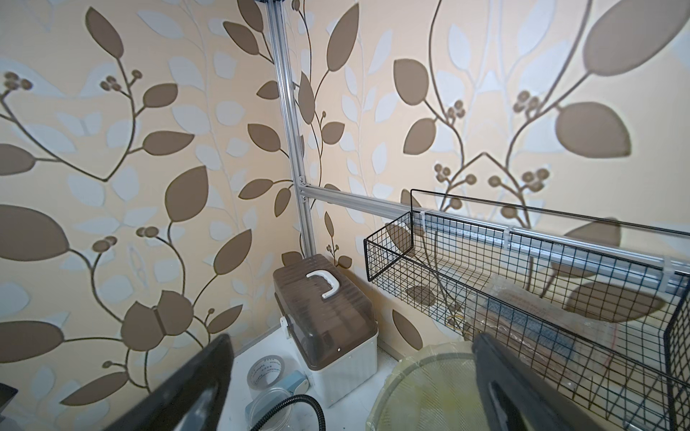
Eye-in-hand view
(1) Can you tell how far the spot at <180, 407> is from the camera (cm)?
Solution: 7.0 cm
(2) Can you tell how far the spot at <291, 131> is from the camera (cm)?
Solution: 83.3 cm
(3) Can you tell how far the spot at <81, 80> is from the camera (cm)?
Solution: 51.6 cm
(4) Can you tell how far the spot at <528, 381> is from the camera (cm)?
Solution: 6.9 cm
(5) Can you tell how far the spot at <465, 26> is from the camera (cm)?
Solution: 39.0 cm
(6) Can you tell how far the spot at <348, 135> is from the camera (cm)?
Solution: 65.6 cm
